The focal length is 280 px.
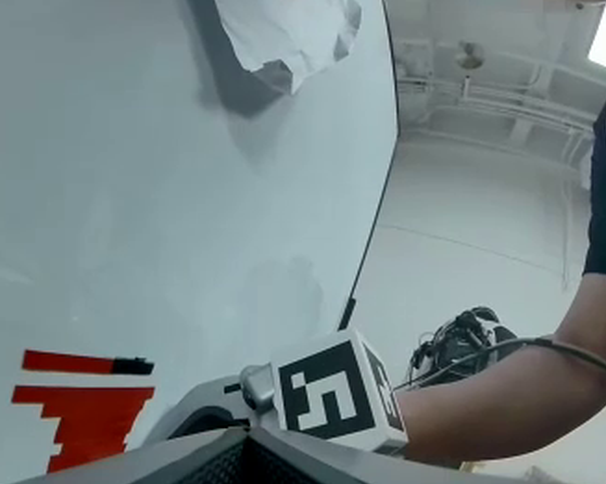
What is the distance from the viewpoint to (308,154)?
342 mm

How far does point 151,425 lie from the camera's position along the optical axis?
0.562 ft

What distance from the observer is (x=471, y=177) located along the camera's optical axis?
7.983ft

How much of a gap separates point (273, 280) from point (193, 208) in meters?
0.158

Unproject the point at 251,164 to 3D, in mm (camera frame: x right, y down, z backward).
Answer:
(-43, -69, -241)

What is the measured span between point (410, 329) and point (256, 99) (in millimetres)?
2176

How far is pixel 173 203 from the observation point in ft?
0.557

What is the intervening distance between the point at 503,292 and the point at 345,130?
220.6 cm

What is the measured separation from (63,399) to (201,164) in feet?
0.581

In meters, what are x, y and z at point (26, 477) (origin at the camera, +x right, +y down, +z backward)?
(-0.156, 0.134, -0.076)

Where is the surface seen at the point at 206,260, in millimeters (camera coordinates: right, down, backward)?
(-75, 13, -209)

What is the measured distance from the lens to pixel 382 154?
30.21 inches

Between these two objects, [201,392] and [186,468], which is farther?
[201,392]

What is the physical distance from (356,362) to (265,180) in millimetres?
185

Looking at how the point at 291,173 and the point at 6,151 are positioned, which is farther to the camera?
the point at 291,173

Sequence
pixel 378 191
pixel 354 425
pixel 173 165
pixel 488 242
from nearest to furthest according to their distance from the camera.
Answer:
1. pixel 354 425
2. pixel 173 165
3. pixel 378 191
4. pixel 488 242

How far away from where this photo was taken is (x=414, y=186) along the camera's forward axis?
2.541 m

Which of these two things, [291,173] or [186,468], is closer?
[186,468]

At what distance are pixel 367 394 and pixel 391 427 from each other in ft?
0.070

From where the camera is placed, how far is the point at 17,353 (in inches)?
3.28

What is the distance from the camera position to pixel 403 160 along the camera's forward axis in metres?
2.677

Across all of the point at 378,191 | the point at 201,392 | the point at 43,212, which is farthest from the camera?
the point at 378,191

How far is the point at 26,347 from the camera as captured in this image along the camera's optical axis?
88 millimetres
